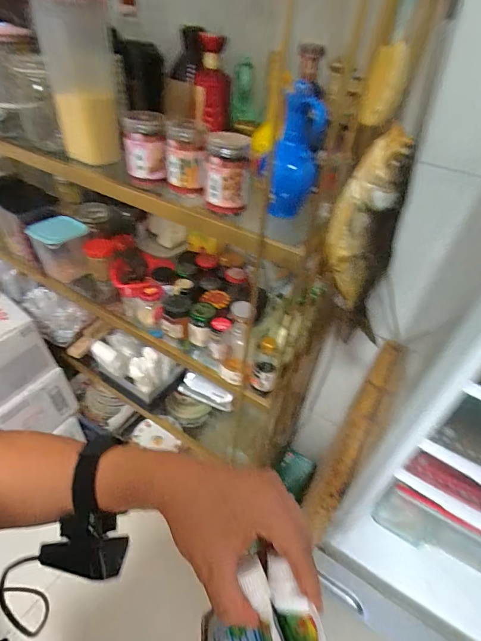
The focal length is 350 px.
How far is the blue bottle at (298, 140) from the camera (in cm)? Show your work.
Endpoints: (311, 85), (282, 218)
Real span ≈ 22.2 cm
Span in the image = √((311 − 282)² + (218 − 85)²) = 136 px
Distance = focal length × real span ÷ span in the image = 350 × 22.2 ÷ 136 = 57.1 cm
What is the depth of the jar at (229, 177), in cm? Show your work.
Endpoints: (228, 131), (225, 214)
Real span ≈ 13.4 cm
Span in the image = √((228 − 225)² + (214 − 131)²) = 83 px
Distance = focal length × real span ÷ span in the image = 350 × 13.4 ÷ 83 = 56.5 cm
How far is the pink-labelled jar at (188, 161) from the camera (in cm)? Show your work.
Endpoints: (186, 120), (184, 193)
Real span ≈ 12.5 cm
Span in the image = √((186 − 184)² + (193 − 120)²) = 73 px
Distance = focal length × real span ÷ span in the image = 350 × 12.5 ÷ 73 = 59.9 cm
